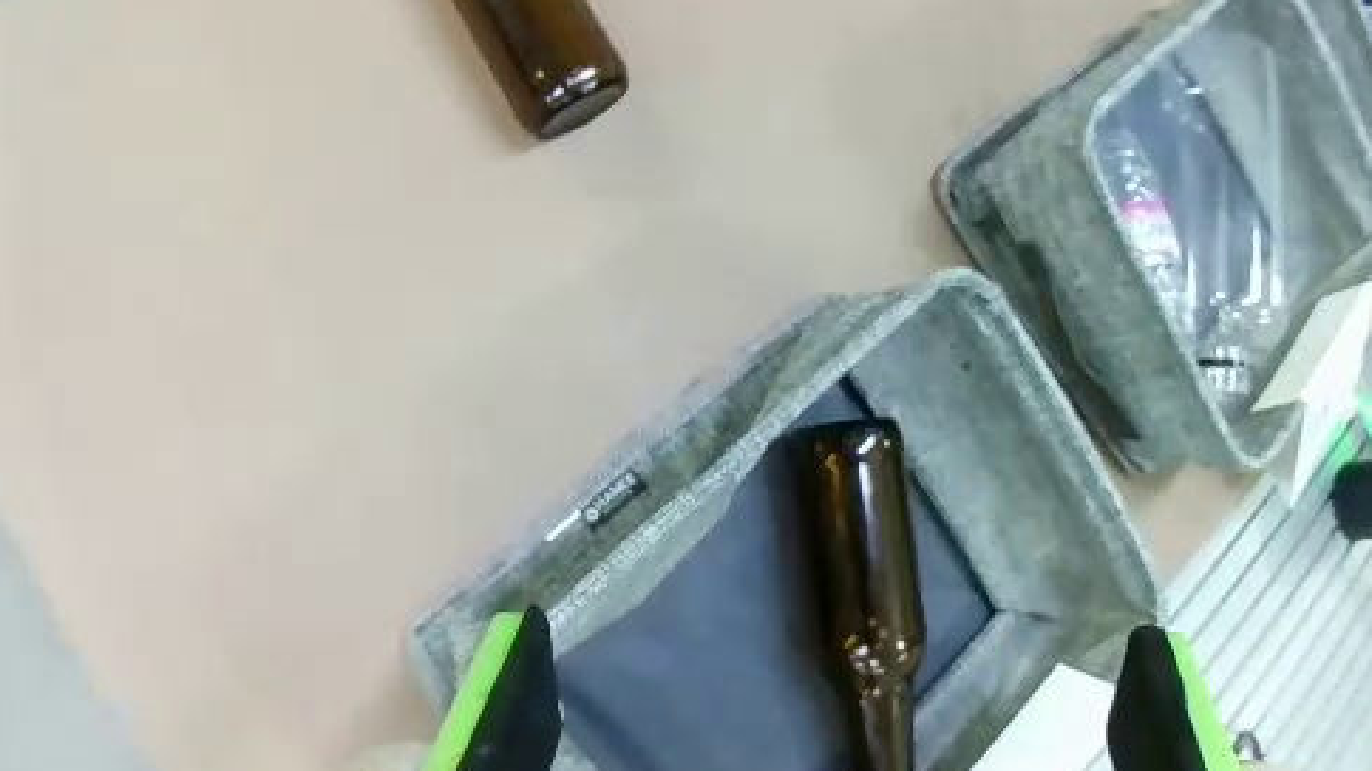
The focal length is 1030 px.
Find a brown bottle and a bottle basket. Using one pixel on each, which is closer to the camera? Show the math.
Brown bottle: at (860, 610), depth ≈ 46.6 cm
Bottle basket: at (574, 596), depth ≈ 34.9 cm
Compare the depths: 34.9 < 46.6
Closer to the camera: bottle basket
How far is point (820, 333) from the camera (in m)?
0.475
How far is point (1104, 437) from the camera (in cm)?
59.1
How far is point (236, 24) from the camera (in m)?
0.418
